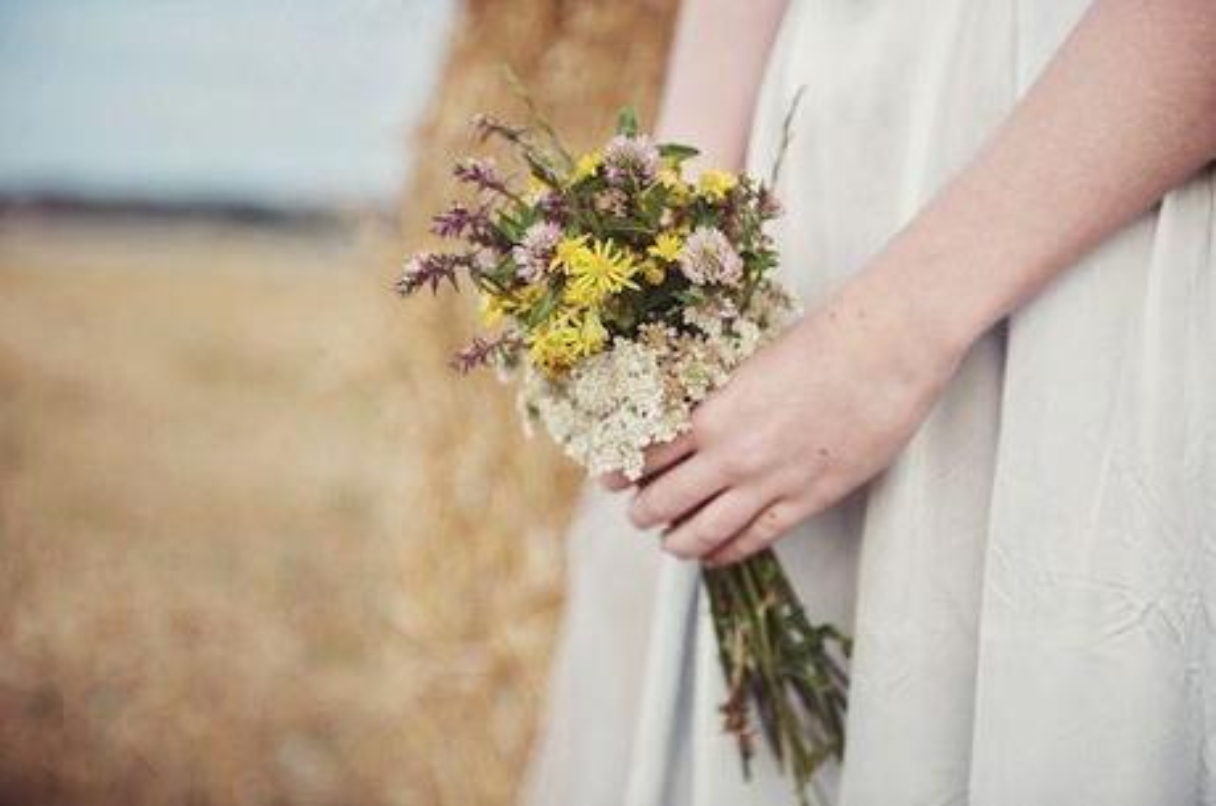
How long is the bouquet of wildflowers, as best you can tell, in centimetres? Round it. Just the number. 32
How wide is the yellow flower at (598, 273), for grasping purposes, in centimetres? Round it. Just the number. 3
